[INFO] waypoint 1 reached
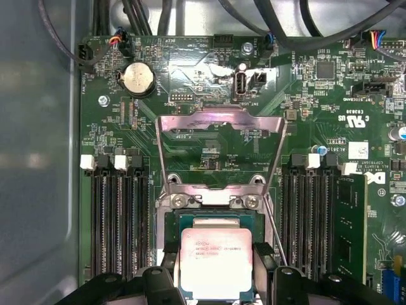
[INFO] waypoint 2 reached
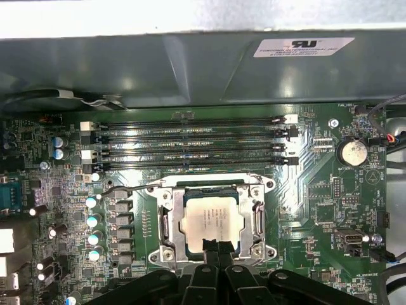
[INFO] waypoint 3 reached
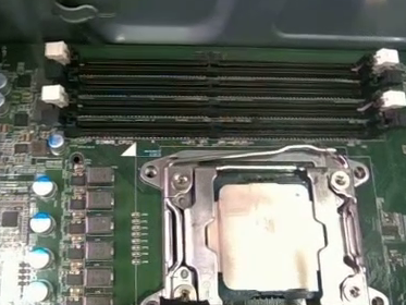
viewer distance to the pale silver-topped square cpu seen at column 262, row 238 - 18 cm
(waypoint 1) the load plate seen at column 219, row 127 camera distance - 17 cm
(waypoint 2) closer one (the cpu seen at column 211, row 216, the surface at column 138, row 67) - the surface at column 138, row 67
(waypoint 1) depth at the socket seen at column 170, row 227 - 17 cm
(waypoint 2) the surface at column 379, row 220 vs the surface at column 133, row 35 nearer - the surface at column 133, row 35
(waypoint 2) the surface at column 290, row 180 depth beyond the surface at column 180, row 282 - 10 cm
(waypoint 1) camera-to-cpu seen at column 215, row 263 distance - 15 cm
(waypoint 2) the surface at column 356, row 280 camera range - 21 cm
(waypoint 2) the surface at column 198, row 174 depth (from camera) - 20 cm
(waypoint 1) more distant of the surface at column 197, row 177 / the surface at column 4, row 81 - the surface at column 197, row 177
